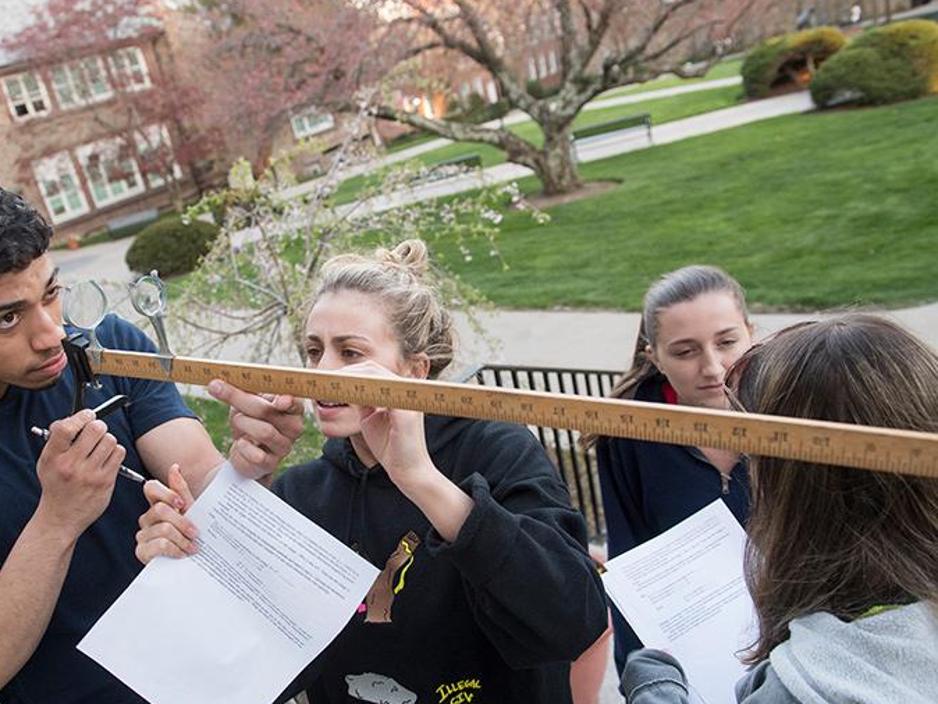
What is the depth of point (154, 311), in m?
1.925
